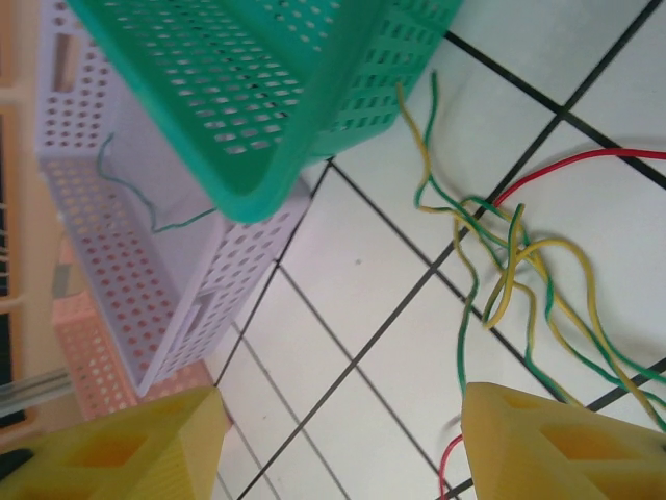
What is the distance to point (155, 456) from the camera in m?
0.062

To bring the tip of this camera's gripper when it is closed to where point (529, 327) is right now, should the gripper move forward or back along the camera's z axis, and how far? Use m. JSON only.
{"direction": "forward", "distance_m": 0.109}

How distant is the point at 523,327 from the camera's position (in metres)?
0.205

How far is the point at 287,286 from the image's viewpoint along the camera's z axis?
330mm

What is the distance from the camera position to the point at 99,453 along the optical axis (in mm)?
69

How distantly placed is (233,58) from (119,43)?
2.53 inches

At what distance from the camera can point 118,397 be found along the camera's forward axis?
0.562 meters

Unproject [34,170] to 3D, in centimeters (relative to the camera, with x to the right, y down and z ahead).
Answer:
(-36.9, -10.4, 50.4)

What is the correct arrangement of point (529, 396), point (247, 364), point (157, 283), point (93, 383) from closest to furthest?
point (529, 396) < point (247, 364) < point (157, 283) < point (93, 383)

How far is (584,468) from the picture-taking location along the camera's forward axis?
5.8 cm

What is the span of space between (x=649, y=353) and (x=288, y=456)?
299 millimetres

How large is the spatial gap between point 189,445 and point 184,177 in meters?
0.372

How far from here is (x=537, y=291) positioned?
0.198 m

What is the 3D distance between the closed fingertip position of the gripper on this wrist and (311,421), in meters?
0.266

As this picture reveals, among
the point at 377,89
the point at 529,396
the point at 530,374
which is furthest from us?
the point at 530,374

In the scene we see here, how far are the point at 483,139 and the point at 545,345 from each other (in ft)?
0.347

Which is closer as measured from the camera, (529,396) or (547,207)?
(529,396)

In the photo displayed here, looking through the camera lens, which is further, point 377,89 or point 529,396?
point 377,89

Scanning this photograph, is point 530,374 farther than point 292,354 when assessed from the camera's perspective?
No

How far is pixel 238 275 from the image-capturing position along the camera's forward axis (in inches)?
12.18

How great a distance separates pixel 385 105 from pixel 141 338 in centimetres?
33.7

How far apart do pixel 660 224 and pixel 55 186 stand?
54.7cm

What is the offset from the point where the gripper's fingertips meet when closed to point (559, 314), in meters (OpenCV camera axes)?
(0.105, -0.006, 0.100)

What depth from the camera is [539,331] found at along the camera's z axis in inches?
7.88

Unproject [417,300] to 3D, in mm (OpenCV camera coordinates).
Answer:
(51, 28, 246)

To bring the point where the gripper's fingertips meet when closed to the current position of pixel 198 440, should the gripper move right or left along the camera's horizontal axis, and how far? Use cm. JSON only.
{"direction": "left", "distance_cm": 2.8}

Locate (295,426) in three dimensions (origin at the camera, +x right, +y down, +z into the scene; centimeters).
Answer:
(-3.3, 14.9, 35.5)
